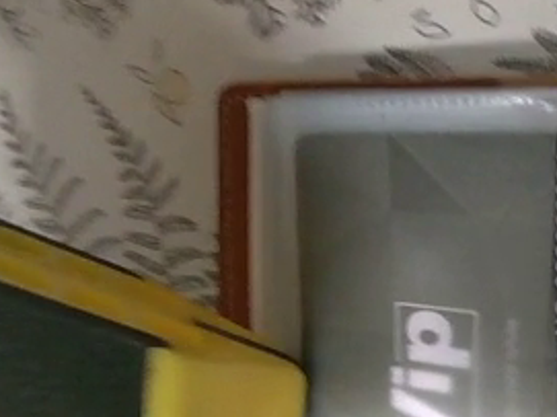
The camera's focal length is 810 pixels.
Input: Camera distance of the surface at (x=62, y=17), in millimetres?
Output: 195
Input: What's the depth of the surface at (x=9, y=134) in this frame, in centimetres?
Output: 21.1
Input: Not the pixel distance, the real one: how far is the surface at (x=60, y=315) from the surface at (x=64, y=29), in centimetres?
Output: 10.4
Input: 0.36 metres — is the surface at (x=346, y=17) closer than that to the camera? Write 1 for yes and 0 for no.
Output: 1
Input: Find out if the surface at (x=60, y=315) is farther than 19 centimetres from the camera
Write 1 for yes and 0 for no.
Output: 0
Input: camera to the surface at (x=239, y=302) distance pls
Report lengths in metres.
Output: 0.169
